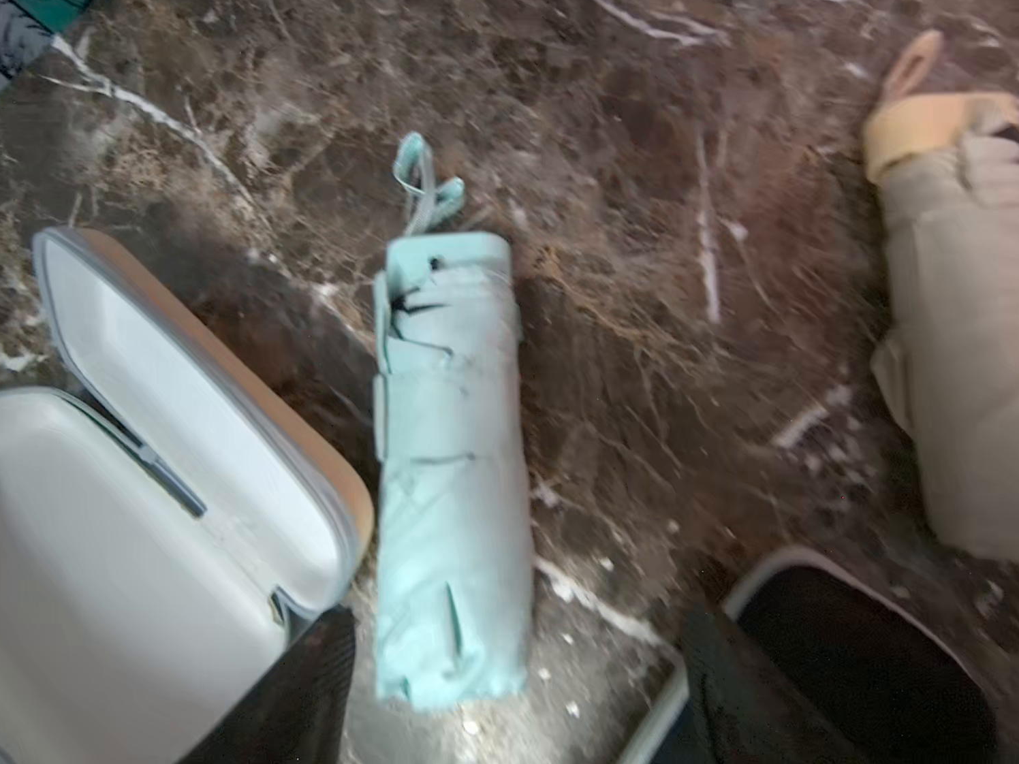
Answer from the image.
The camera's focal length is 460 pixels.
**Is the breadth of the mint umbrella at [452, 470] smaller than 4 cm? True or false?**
false

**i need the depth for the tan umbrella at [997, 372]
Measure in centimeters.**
15.3 cm

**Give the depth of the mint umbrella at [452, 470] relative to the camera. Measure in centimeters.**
16.3 cm

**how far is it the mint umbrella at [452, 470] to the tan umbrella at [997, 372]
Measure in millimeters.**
187 mm

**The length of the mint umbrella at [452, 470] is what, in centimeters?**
20.1 cm

